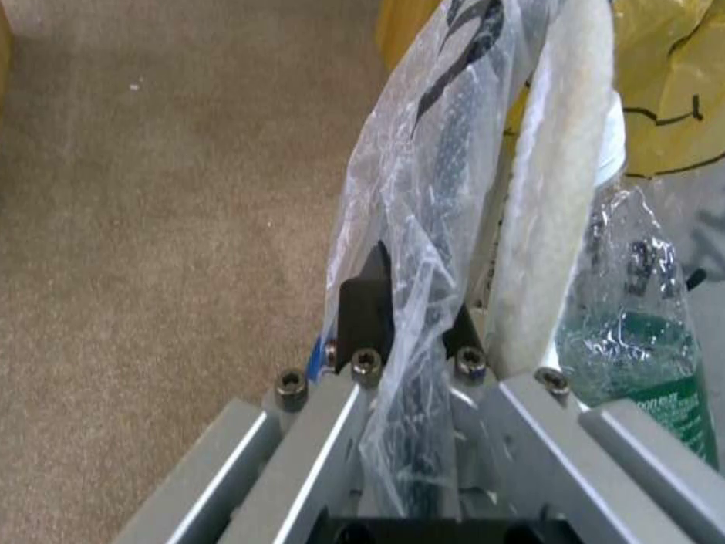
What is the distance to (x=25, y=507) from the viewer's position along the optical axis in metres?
0.321

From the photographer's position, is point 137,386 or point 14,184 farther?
point 14,184

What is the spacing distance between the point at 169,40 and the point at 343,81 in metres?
0.317

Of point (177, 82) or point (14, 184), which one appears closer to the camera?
point (14, 184)

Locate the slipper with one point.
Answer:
[564,187]

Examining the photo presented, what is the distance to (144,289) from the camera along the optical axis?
43.6cm

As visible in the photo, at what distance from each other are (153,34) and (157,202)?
310 millimetres

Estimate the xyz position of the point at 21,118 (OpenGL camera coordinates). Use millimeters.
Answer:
(-469, 159, -507)

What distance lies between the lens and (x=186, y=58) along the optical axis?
2.128 feet

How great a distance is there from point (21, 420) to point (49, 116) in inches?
13.48

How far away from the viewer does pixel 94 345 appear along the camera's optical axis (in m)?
0.395

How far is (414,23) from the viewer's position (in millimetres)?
702

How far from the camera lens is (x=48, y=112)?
0.523 metres

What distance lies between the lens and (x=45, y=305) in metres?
0.401

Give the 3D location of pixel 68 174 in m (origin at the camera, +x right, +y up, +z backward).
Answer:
(-0.387, 0.096, -0.485)

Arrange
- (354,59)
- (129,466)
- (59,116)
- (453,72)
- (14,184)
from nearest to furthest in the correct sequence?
(453,72) → (129,466) → (14,184) → (59,116) → (354,59)

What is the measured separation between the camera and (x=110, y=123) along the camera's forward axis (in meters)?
0.541

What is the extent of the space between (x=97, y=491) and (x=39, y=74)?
1.613 ft
